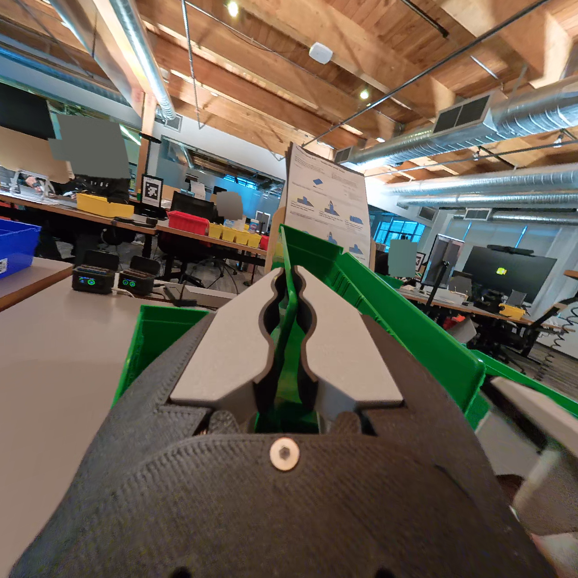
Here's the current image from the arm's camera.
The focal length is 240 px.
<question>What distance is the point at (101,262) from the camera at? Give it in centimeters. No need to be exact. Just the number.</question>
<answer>62</answer>
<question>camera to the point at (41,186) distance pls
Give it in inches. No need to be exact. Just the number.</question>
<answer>60</answer>
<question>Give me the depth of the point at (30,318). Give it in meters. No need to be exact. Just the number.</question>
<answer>0.43</answer>
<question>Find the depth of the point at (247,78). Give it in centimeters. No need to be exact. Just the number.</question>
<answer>464</answer>
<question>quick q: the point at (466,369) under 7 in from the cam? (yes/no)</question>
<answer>yes</answer>
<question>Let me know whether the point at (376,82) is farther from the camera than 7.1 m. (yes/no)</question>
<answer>no</answer>
